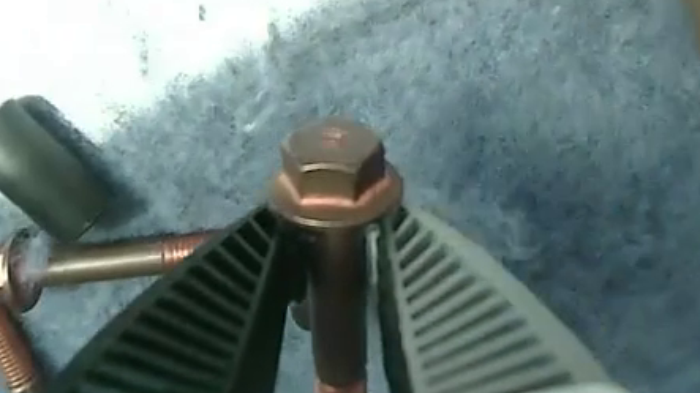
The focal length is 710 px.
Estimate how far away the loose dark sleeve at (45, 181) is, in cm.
16.3
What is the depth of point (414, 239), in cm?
10.7
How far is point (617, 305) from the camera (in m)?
0.187
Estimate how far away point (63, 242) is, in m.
0.182
